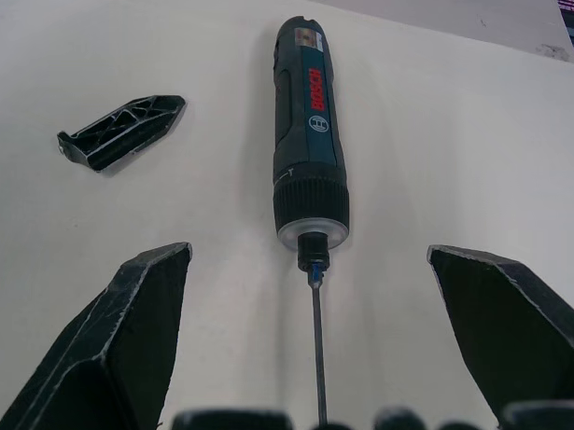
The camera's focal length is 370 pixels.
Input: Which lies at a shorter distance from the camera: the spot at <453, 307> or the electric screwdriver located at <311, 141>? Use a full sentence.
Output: Looking at the spot at <453, 307> and the electric screwdriver located at <311, 141>, what sits nearer the lens is the spot at <453, 307>.
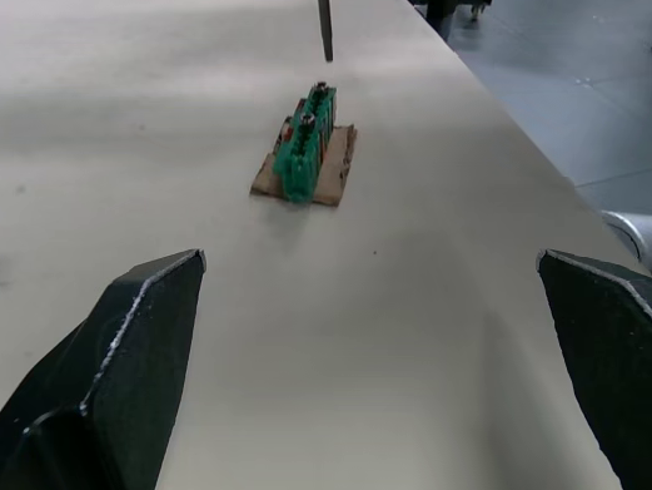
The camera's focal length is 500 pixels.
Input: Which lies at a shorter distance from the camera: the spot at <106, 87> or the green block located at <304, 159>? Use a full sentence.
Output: Looking at the spot at <106, 87> and the green block located at <304, 159>, what sits nearer the lens is the green block located at <304, 159>.
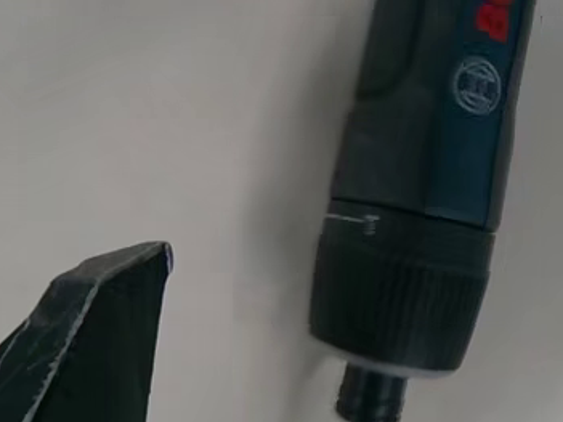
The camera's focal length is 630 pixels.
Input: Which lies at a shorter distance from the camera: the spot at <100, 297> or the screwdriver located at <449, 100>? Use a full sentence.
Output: Looking at the spot at <100, 297> and the screwdriver located at <449, 100>, what sits nearer the lens is the spot at <100, 297>.
